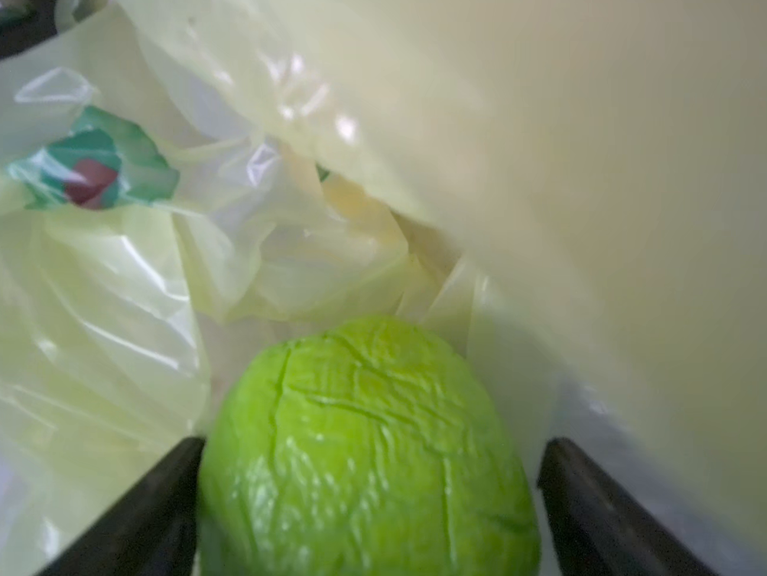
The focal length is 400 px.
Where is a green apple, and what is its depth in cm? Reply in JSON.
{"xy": [366, 492], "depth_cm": 7.0}
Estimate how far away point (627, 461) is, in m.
0.122
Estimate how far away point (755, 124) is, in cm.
14.1
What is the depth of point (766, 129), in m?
0.140
